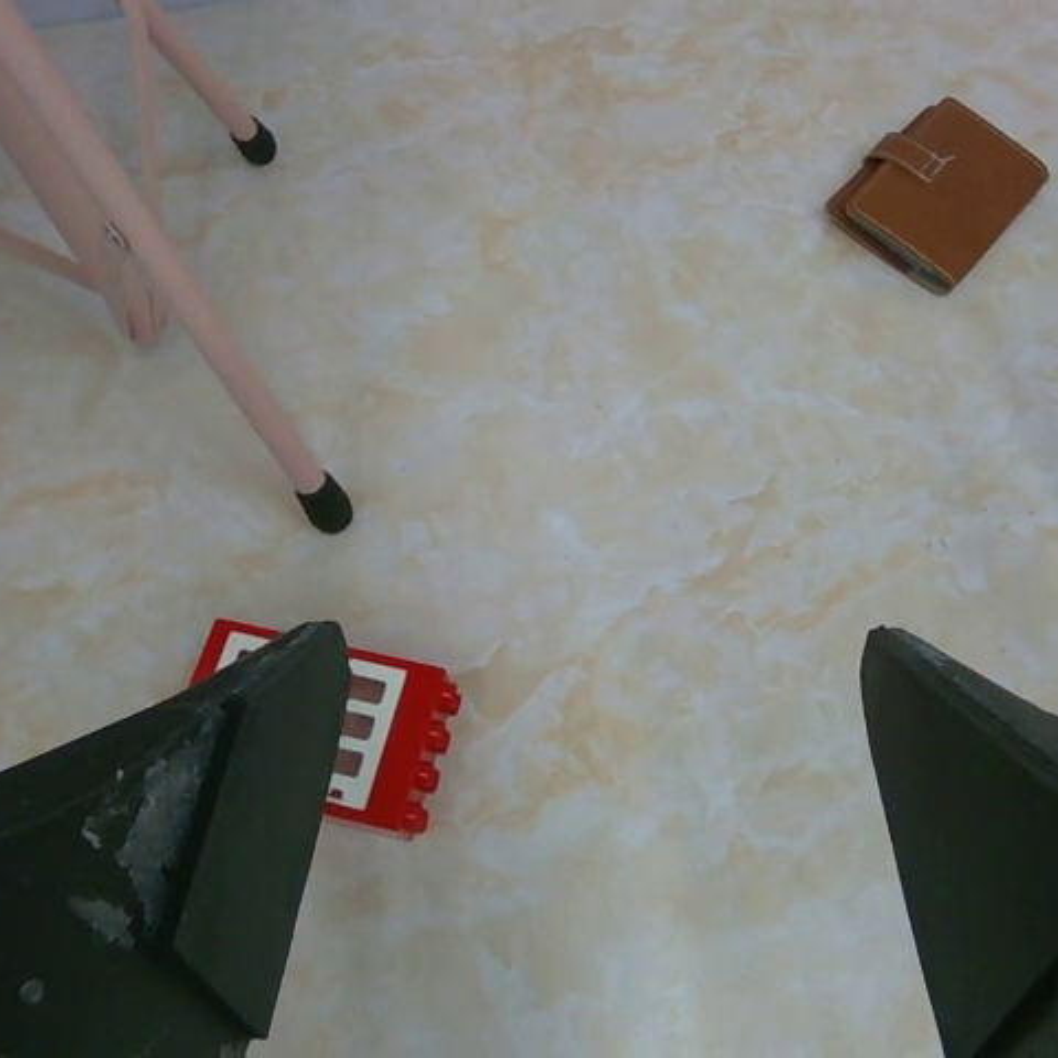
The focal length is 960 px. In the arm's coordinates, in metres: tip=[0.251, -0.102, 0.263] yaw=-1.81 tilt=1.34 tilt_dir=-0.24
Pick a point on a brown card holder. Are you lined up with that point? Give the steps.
Brown card holder: pixel (948, 181)
Going straight down, the gripper lands at: (586, 871)
Offset right in the picture ≈ 0.188 m
Offset up in the picture ≈ 0.343 m
Picture right, in the arm's axes = (cos(yaw), sin(yaw)) = (cos(-1.81), sin(-1.81)) = (-0.237, -0.972)
Picture up, in the arm's axes = (-sin(yaw), cos(yaw)) = (0.972, -0.237)
Move = offset right × picture right + offset up × picture up = 0.188 × (-0.237, -0.972) + 0.343 × (0.972, -0.237) = (0.289, -0.264) m
Goal = tip + move = (0.251, -0.102) + (0.289, -0.264) = (0.540, -0.366) m
Distance to move = √(0.289² + (-0.264)²) = 0.391 m
Lined up (within 0.02 m)? 0.391 ≥ 0.02, so no
